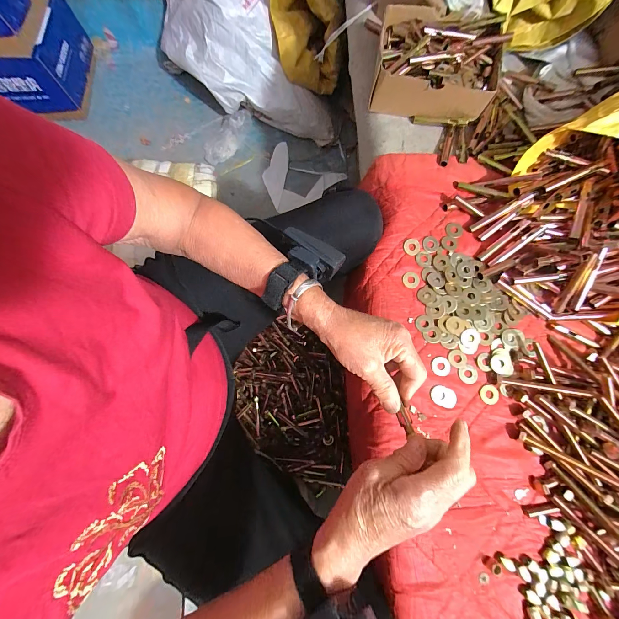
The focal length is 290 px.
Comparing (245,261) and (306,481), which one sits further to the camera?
(306,481)

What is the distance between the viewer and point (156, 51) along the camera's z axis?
0.998 metres

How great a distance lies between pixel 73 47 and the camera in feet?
2.939

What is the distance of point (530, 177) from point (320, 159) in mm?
696

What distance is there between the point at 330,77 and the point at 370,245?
2.604 ft

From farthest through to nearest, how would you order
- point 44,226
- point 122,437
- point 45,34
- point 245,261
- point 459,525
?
point 45,34
point 459,525
point 245,261
point 122,437
point 44,226

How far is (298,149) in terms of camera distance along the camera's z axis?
0.967 m

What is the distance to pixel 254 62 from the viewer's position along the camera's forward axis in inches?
31.45

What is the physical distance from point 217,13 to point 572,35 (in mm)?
819

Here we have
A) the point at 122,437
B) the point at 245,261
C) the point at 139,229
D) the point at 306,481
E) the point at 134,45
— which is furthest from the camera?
the point at 134,45

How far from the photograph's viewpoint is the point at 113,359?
227 mm

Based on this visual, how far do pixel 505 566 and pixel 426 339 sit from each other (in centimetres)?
26.7

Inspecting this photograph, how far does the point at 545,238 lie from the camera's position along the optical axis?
1.326ft

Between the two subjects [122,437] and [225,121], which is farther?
[225,121]

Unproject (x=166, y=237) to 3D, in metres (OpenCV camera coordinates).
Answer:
(-0.146, -0.074, 0.289)

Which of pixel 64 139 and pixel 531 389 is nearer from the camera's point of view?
pixel 64 139

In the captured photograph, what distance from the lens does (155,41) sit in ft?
3.238

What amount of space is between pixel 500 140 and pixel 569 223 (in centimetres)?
18.9

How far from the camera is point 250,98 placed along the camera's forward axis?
32.95 inches

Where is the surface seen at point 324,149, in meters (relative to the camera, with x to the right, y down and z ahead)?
(0.053, -0.557, 0.979)

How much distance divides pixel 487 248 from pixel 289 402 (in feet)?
1.726

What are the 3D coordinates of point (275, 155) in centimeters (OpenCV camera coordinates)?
(-11.1, -50.5, 92.1)

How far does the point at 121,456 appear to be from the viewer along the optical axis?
0.722 feet
